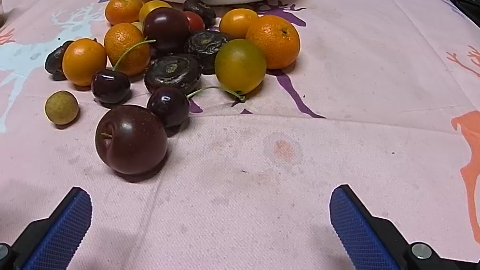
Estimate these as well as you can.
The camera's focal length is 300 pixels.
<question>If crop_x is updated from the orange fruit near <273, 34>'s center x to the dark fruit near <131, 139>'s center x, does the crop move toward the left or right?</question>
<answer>left</answer>
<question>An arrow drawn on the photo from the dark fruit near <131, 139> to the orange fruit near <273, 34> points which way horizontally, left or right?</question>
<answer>right</answer>
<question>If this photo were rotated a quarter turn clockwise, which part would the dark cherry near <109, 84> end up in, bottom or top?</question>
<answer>top</answer>
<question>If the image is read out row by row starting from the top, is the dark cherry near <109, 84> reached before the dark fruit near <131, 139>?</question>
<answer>yes</answer>
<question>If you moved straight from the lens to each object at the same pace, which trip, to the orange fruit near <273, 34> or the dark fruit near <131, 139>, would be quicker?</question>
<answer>the dark fruit</answer>
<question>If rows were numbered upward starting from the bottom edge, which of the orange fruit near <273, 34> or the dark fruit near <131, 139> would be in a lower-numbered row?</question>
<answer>the dark fruit</answer>
